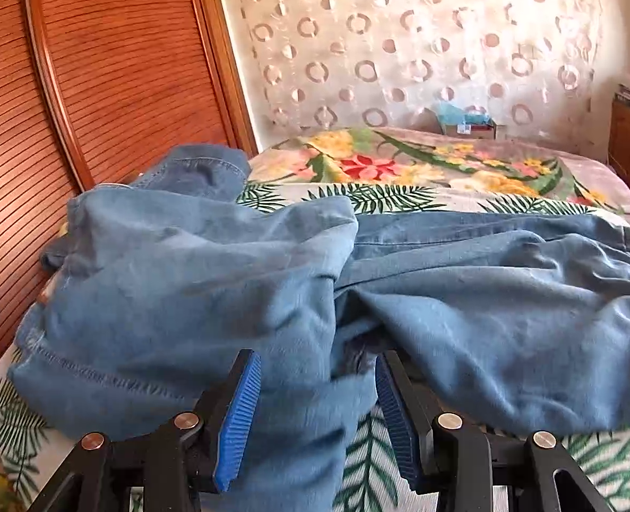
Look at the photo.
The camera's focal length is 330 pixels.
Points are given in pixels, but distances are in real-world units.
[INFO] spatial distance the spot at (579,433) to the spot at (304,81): 216 cm
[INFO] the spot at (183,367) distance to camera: 15 cm
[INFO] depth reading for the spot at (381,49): 160 cm
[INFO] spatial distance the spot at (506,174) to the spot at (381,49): 118 cm
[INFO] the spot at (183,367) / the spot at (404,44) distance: 196 cm
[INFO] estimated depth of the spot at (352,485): 13 cm
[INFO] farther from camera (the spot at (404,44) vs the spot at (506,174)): The spot at (404,44)
